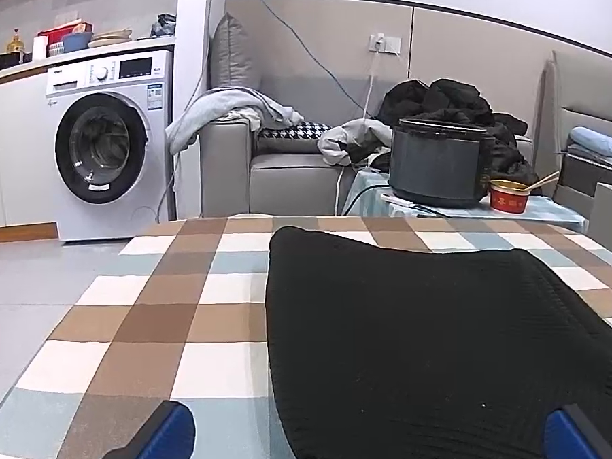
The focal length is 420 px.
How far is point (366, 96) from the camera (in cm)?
235.3
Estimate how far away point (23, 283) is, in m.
1.471
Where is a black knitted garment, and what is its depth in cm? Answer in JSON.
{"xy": [419, 373], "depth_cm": 28.6}
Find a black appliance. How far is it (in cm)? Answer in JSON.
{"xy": [438, 162], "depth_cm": 111.3}
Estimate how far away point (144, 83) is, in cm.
164.4
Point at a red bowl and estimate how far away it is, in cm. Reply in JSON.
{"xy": [506, 195], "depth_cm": 115.8}
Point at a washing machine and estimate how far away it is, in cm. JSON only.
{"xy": [109, 106], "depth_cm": 157.2}
